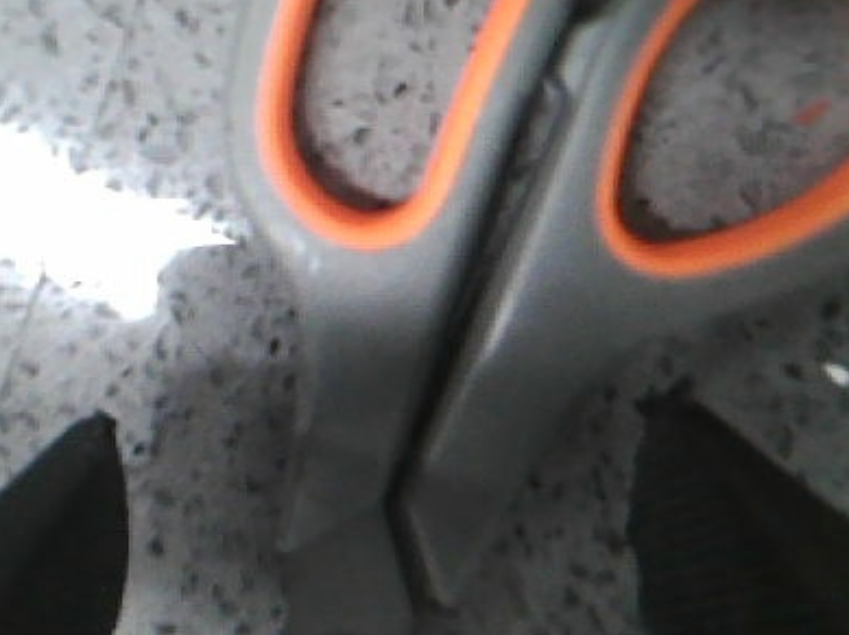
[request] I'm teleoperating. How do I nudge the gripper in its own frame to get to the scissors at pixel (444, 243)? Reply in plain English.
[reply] Measured from the fingertips in the gripper frame, the scissors at pixel (444, 243) lies 0.2 inches right, 1.0 inches up and 0.4 inches forward.
